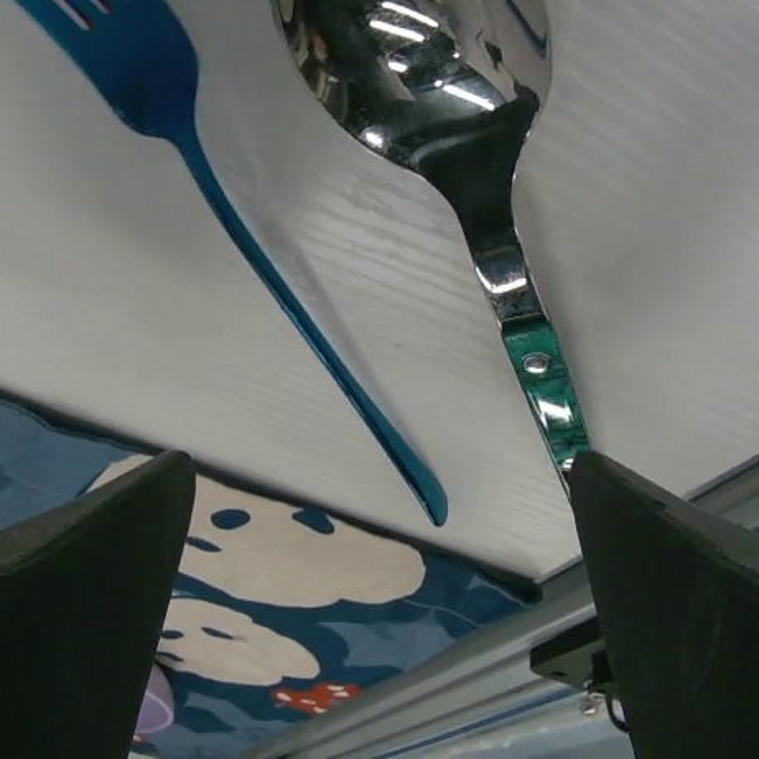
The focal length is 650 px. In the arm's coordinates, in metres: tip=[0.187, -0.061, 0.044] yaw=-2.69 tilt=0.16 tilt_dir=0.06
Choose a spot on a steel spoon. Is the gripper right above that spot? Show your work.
Steel spoon: pixel (430, 51)
Going straight down, the gripper lands at: (402, 349)
Error right in the picture ≈ 0.005 m
Error up in the picture ≈ 0.081 m
Picture right, in the arm's axes = (cos(yaw), sin(yaw)) = (cos(-2.69), sin(-2.69)) = (-0.900, -0.436)
Picture up, in the arm's axes = (-sin(yaw), cos(yaw)) = (0.436, -0.900)
Move = error right × picture right + error up × picture up = 0.005 × (-0.900, -0.436) + 0.081 × (0.436, -0.900) = (0.031, -0.075) m
Target = tip + move = (0.187, -0.061) + (0.031, -0.075) = (0.218, -0.136) m
Length of the move = √(0.031² + (-0.075)²) = 0.081 m
Lined up (within 0.02 m)? 0.081 ≥ 0.02, so no
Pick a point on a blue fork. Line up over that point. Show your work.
Blue fork: pixel (270, 280)
Going straight down, the gripper lands at: (402, 349)
Error right in the picture ≈ -0.032 m
Error up in the picture ≈ 0.022 m
Picture right, in the arm's axes = (cos(yaw), sin(yaw)) = (cos(-2.69), sin(-2.69)) = (-0.900, -0.436)
Picture up, in the arm's axes = (-sin(yaw), cos(yaw)) = (0.436, -0.900)
Move = error right × picture right + error up × picture up = -0.032 × (-0.900, -0.436) + 0.022 × (0.436, -0.900) = (0.038, -0.006) m
Target = tip + move = (0.187, -0.061) + (0.038, -0.006) = (0.225, -0.067) m
Length of the move = √(0.038² + (-0.006)²) = 0.038 m
Already lined up (within 0.02 m)? 0.038 ≥ 0.02, so no
